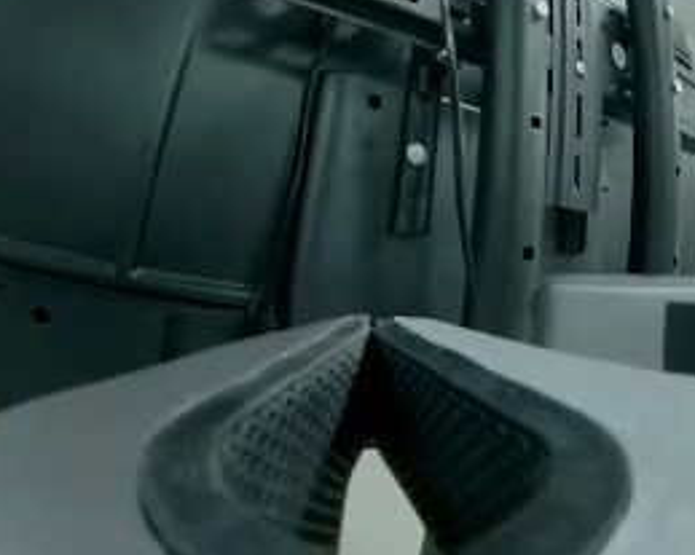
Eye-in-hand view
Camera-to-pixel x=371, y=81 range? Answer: 0.305 m.
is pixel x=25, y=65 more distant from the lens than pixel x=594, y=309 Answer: Yes.
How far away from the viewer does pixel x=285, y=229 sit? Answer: 0.321 m.
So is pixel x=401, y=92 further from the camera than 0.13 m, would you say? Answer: Yes.
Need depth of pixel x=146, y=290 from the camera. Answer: 0.291 m.
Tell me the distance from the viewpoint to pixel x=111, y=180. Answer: 0.274 m.
